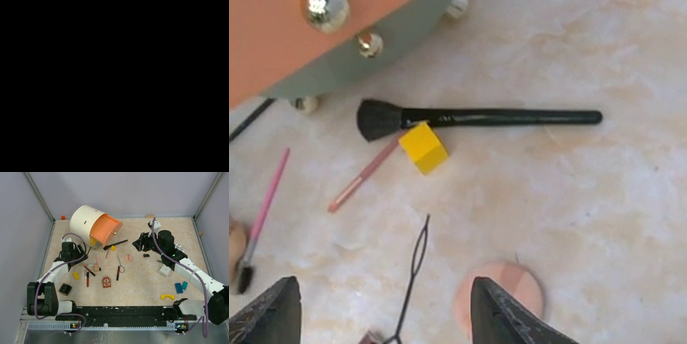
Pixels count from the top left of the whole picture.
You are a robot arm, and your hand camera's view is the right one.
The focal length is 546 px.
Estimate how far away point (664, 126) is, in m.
0.38
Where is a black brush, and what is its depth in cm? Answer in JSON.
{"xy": [472, 119], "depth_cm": 41.8}
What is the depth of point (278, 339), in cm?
11.6
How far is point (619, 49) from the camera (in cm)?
40.7
